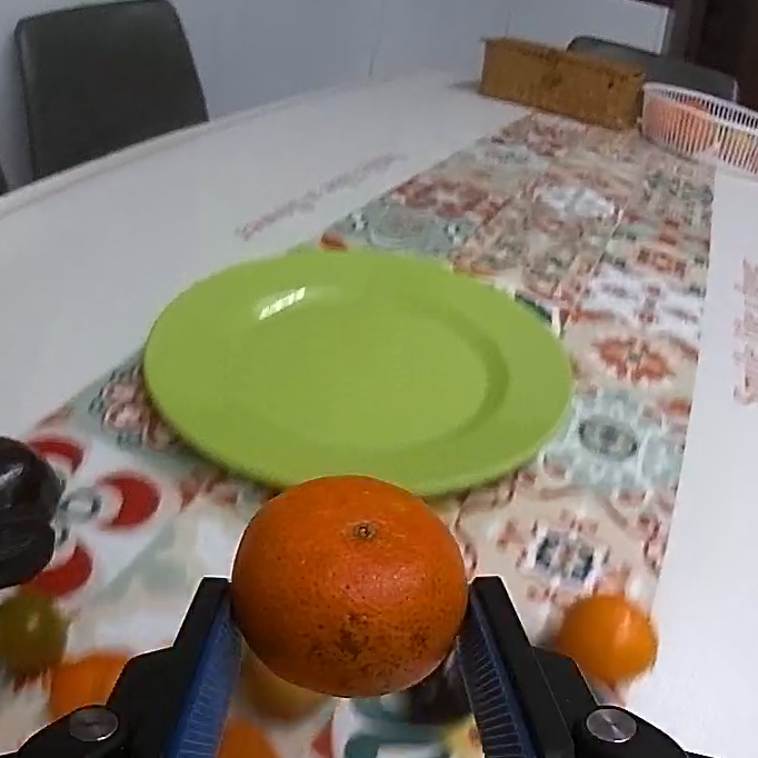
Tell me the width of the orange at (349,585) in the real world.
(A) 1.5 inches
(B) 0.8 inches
(A) 1.5 inches
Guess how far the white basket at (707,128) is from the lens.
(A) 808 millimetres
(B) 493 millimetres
(A) 808 millimetres
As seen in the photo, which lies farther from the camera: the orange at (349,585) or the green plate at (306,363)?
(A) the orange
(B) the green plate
(B) the green plate
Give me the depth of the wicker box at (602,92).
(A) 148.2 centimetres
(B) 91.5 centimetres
(B) 91.5 centimetres
